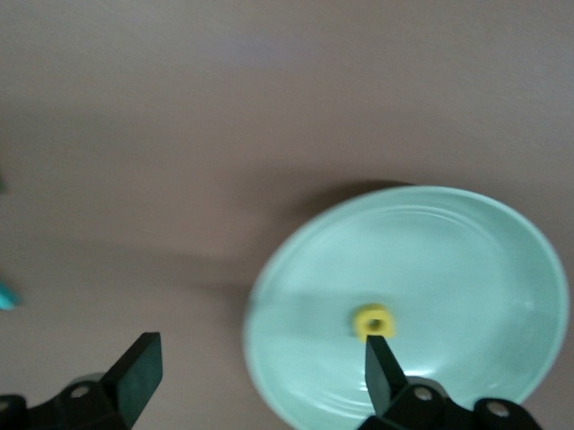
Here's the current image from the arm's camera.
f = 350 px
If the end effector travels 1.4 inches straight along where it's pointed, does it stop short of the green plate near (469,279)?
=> yep
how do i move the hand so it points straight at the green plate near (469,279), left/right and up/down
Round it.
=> right 5 inches; up 0 inches
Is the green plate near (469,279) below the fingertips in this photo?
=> nope
